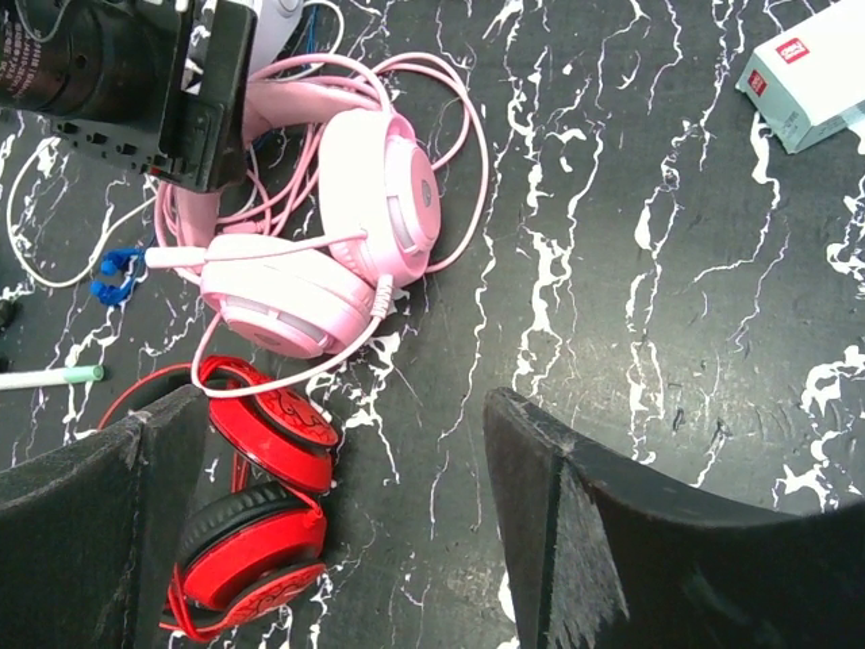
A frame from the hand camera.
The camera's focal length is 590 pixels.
Estimate the camera's range to the small white box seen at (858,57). Give it in mm. Roughly is fine. Just the number.

303

How much lateral travel brings the tool tip in line with the small white box, in mm? Roughly is fine. Just the number. Use signs: + is right.

264

What's the depth of the pink headphones in this frame, in mm? Roughly is fine. Just the number.

313

Is the tool tip left of the pink headphones?

no

